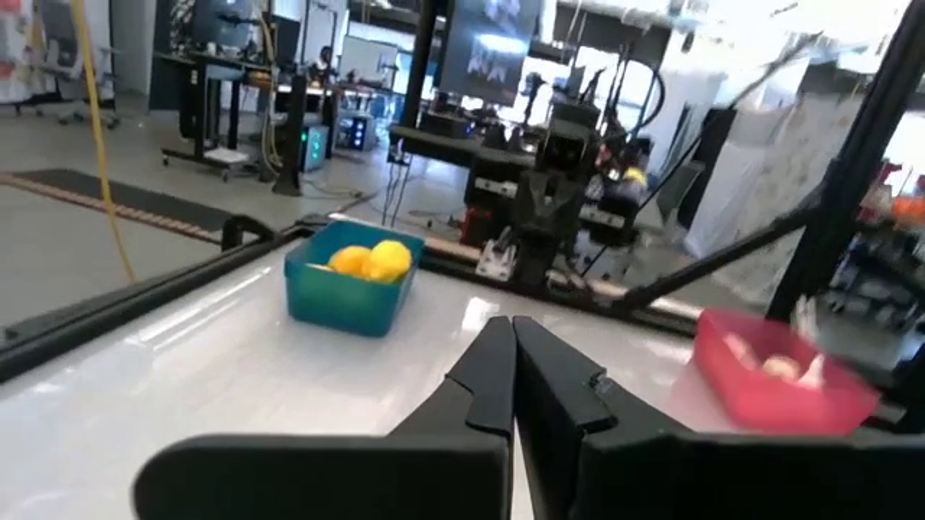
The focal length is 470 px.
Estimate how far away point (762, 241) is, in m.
0.635
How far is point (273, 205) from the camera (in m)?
3.544
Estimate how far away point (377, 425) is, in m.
0.378
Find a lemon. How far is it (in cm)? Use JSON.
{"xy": [386, 266], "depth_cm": 50.6}
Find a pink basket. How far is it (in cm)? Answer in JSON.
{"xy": [772, 405], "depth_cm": 46.9}
